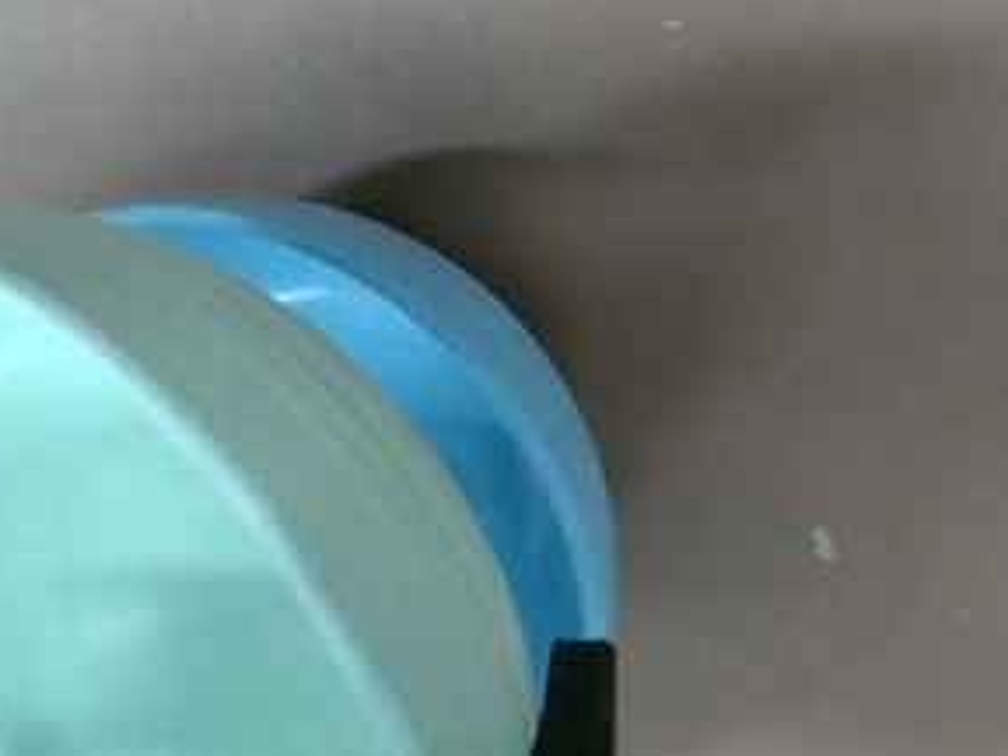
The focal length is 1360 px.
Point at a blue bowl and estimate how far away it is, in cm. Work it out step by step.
Pixel: (383, 295)
Endpoints: (246, 200), (615, 593)
Span in the image = sqrt((615 - 246)^2 + (593 - 200)^2) = 539 px
Real span: about 8.6 cm
Depth = focal length * real span / span in the image = 1360 * 8.6 / 539 = 21.7 cm
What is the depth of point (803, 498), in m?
0.25
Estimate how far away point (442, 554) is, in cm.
12.6
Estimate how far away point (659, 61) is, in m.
0.24
